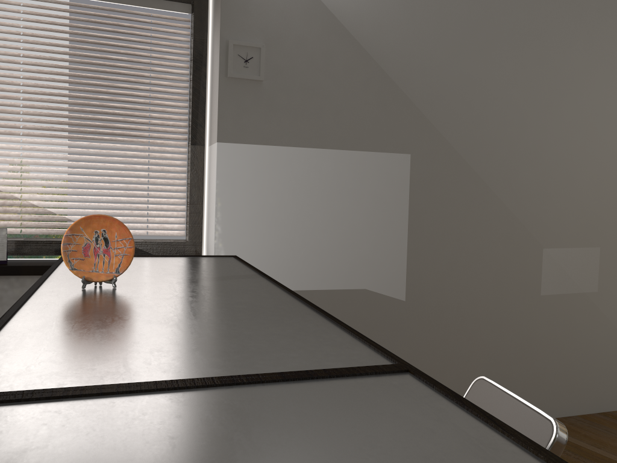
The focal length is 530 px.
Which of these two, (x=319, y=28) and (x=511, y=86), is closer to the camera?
(x=319, y=28)

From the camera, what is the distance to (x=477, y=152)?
3167 mm

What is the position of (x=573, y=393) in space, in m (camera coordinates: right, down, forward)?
(1.76, 1.07, 3.55)

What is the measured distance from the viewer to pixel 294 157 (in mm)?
2812

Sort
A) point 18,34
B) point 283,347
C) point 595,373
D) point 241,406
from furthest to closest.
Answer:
point 595,373 > point 18,34 > point 283,347 > point 241,406

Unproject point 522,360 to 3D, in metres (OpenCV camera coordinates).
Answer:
(1.36, 0.82, 3.39)

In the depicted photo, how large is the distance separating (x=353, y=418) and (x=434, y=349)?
8.76ft

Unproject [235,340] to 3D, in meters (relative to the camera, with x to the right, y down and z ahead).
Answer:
(-0.13, 0.20, 0.96)

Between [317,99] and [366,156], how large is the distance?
1.34ft

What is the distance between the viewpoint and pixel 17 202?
8.84 ft

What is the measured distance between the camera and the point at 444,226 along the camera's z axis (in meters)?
3.13

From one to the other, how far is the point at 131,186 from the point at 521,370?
2617mm

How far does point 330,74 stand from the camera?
284cm

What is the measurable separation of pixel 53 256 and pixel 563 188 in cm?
1288

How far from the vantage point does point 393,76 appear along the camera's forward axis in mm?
2956

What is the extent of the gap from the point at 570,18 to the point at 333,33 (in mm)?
1586

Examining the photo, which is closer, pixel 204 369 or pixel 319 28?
pixel 204 369

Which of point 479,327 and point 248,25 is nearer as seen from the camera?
point 248,25

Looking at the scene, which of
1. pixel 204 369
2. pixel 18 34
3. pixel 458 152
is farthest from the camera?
pixel 458 152

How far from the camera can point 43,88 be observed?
42.1 ft

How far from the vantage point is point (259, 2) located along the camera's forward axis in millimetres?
2692

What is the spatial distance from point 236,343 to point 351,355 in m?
0.21

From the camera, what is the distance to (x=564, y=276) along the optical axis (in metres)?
3.45
